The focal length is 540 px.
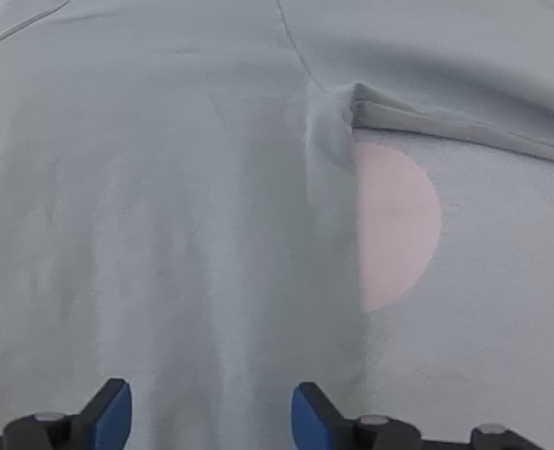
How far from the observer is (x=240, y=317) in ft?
0.654

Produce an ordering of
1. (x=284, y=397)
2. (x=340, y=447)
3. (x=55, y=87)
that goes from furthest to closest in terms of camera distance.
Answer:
1. (x=55, y=87)
2. (x=284, y=397)
3. (x=340, y=447)

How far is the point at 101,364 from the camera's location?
20.0 cm

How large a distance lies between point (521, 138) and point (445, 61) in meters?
0.045

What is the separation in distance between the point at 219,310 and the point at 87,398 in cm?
6.4

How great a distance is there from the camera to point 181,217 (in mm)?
216

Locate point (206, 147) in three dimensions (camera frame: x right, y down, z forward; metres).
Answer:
(-0.029, -0.033, 0.225)

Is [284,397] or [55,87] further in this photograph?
[55,87]

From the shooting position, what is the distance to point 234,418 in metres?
0.187

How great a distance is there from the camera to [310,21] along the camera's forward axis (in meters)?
0.237

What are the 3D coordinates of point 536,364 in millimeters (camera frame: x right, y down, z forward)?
(100, 50, 184)

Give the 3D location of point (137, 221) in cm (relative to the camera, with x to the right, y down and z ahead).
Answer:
(-5.7, -0.2, 21.8)

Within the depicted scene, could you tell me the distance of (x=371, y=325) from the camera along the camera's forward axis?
0.197 metres

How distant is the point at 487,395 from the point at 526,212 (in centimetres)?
7.4

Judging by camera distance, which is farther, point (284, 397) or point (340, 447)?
point (284, 397)

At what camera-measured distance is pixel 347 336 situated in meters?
0.195

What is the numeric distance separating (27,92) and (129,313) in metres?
0.133

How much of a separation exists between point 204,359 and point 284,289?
4.0 cm

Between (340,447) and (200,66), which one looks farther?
(200,66)

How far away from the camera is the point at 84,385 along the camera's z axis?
19.8 cm

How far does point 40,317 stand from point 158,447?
0.246ft

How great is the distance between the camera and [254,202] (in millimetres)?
213

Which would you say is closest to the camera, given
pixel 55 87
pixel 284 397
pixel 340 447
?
pixel 340 447
